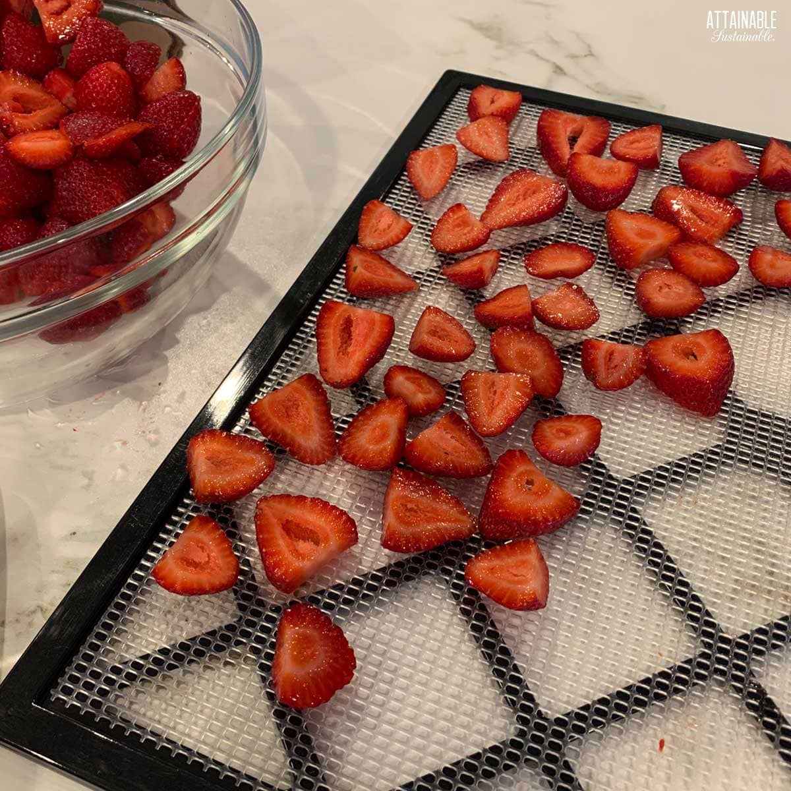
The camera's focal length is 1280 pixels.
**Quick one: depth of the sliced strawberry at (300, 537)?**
From where the picture was taken, the sliced strawberry at (300, 537) is about 481 mm away.

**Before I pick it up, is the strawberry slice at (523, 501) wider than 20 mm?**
Yes.

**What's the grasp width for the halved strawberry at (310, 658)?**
To grasp the halved strawberry at (310, 658), the gripper must open about 29 mm.

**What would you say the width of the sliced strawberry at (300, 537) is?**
A gripper closing on the sliced strawberry at (300, 537) needs an opening of about 36 mm.

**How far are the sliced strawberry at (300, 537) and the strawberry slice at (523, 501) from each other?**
distance from the sliced strawberry at (300, 537) to the strawberry slice at (523, 501) is roughly 87 mm

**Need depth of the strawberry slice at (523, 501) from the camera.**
The strawberry slice at (523, 501) appears at a camera distance of 490 mm.

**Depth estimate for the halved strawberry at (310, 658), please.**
The halved strawberry at (310, 658) lies at roughly 451 mm from the camera.

